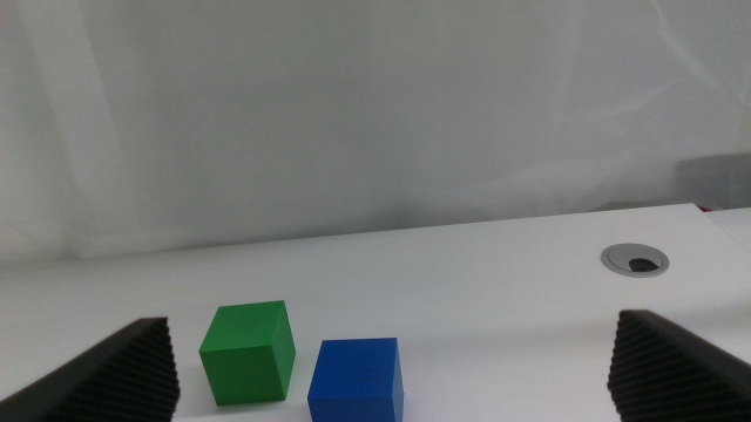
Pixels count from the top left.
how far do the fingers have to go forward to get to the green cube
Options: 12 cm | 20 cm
20 cm
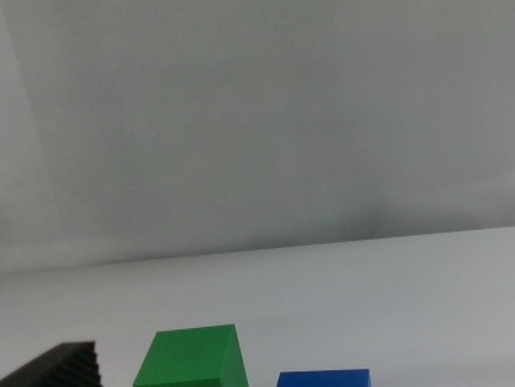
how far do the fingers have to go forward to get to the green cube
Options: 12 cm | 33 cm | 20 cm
20 cm
